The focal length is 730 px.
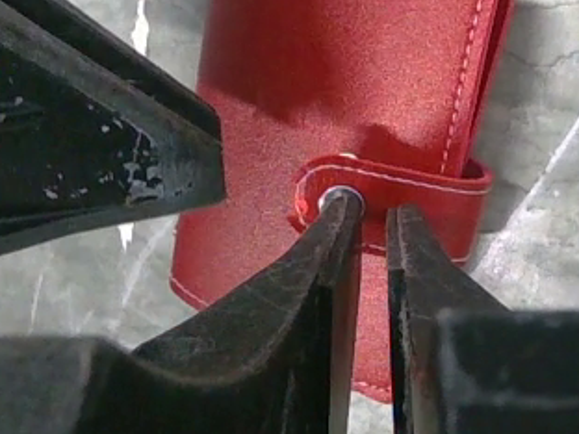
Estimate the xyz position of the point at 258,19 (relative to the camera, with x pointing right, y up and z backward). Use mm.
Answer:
(-7, 44, -163)

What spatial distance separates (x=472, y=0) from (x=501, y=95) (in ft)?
0.107

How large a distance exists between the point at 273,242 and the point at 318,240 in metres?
0.059

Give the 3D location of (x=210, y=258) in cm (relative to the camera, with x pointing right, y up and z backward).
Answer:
(-2.0, -1.0, -19.8)

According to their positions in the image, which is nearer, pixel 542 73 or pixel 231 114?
pixel 542 73

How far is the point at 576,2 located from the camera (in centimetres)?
14.6

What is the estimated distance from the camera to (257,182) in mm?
178

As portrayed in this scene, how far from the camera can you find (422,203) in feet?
0.491

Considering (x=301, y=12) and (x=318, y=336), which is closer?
(x=318, y=336)

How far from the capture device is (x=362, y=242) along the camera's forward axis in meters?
0.159

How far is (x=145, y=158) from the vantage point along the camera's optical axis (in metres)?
0.140

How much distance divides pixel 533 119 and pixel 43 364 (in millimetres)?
142

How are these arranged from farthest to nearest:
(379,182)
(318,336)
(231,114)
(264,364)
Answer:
(231,114)
(379,182)
(318,336)
(264,364)

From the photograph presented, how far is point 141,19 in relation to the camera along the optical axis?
21.4cm

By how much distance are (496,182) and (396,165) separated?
0.102 feet

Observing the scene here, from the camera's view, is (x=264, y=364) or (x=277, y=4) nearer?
(x=264, y=364)

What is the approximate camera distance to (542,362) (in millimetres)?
32

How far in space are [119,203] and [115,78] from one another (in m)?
0.024

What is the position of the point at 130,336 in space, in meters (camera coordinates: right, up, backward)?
(-0.050, -0.038, -0.254)

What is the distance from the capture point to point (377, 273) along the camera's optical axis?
170 millimetres

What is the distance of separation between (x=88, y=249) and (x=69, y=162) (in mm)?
120

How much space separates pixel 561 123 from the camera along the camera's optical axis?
156mm

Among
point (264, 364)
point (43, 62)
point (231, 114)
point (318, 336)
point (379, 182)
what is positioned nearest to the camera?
point (264, 364)
